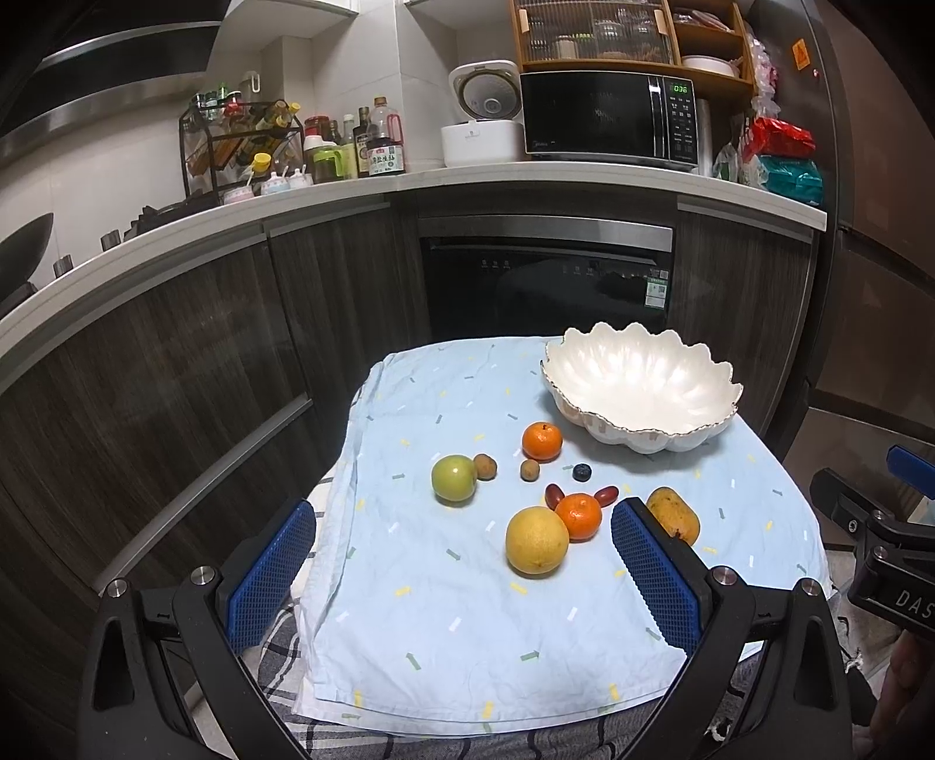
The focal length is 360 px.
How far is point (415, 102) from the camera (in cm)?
79.8
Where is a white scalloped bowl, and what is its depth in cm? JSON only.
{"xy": [644, 391], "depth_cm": 49.1}
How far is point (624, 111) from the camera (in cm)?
58.0
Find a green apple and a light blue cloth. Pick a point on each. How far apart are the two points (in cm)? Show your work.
Green apple: at (453, 473), depth ~ 34.4 cm
Light blue cloth: at (423, 634), depth ~ 24.0 cm
Gap in the image plane ~ 11.6 cm
Depth gap = 34.4 - 24.0 = 10.4 cm
Straight-line distance = sqrt(gap in the image plane**2 + depth gap**2) = sqrt(11.6**2 + 10.4**2) = 15.6 cm
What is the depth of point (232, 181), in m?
0.768
